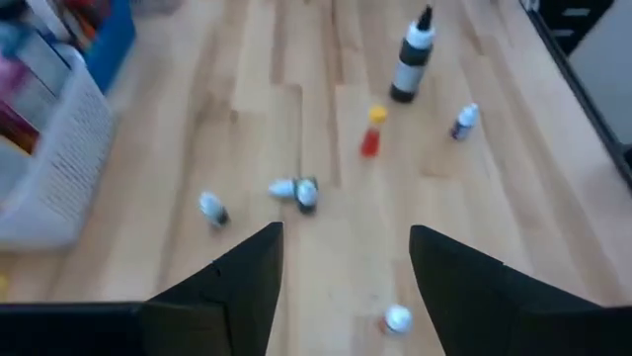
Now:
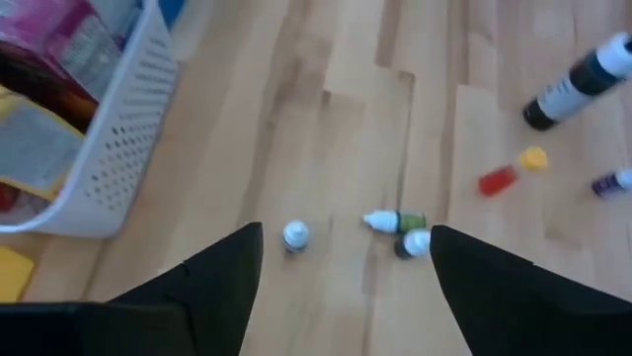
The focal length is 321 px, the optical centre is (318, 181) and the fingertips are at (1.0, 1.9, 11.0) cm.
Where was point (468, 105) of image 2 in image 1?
[345, 98]
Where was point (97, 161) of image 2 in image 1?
[47, 177]
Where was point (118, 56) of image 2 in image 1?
[56, 103]
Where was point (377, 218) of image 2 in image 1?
[279, 187]
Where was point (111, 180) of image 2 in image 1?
[62, 195]
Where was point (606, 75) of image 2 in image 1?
[416, 49]
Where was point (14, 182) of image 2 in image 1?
out of view
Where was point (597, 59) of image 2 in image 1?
[408, 41]
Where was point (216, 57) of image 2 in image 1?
[146, 105]
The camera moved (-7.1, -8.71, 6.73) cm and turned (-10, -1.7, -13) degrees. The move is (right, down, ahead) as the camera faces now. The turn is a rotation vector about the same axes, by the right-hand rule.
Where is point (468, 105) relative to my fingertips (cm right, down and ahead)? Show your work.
Same point in image 1: (345, 98)
Lens distortion: small
Corrected for the turn = (345, 98) rotated by (10, 1.7, 13) degrees = (382, 45)
Parallax in x = 382 - 468 = -86 px
Pixels from centre = 382 - 318 = 64 px
Depth = (focal length * move right - pixels from centre * move ahead) / parallax = (321 * (-7.1) - 64 * 6.73) / (-86) = (-2279.1 - 430.72) / (-86) = -2709.82 / (-86) = 31.5 cm
Right of the camera = (x - centre x) * depth / focal length = (468 - 318) * 31.5 / 321 = 14.7 cm
Down from the camera = (y - centre y) * depth / focal length = (105 - 181) * 31.5 / 321 = -7.5 cm
Offset = (right, down, depth) - fingertips = (14.7, -7.5, 31.5) - (1.0, 1.9, 11.0) = (13.7, -9.4, 20.5) cm
Between the fingers? no
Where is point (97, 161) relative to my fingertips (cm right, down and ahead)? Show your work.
Same point in image 1: (47, 177)
Lens distortion: small
Corrected for the turn = (47, 177) rotated by (10, 1.7, 13) degrees = (68, 60)
Parallax in y = 60 - 161 = -101 px
Pixels from centre = 60 - 181 = -121 px
Depth = (focal length * move down - pixels from centre * move ahead) / parallax = (321 * (-8.71) - (-121) * 6.73) / (-101) = (-2795.91 - (-814.33)) / (-101) = -1981.58 / (-101) = 19.6 cm
Right of the camera: about -13.7 cm
Down from the camera: about -1.2 cm
Offset = (right, down, depth) - fingertips = (-13.7, -1.2, 19.6) - (1.0, 1.9, 11.0) = (-14.7, -3.1, 8.6) cm
Between the fingers? no
